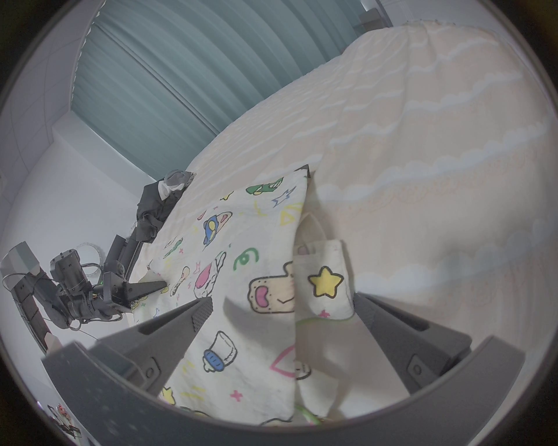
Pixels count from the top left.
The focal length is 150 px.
[INFO] the spot at pixel [375, 127] depth value: 12.9cm
[INFO] direct distance the spot at pixel [332, 106]–the spot at pixel [375, 127]: 14.3cm
[INFO] the spot at pixel [366, 206] to the spot at pixel [177, 147] dist: 221.3cm
[INFO] the spot at pixel [332, 106] depth estimate: 22.2cm
[INFO] camera range to the spot at pixel [366, 206]: 10.4cm
[INFO] true distance the spot at pixel [201, 96] to the spot at pixel [350, 272]: 175.2cm
[INFO] the spot at pixel [350, 272] camera distance: 9.1cm
[INFO] depth to the spot at pixel [201, 96]: 106.2cm
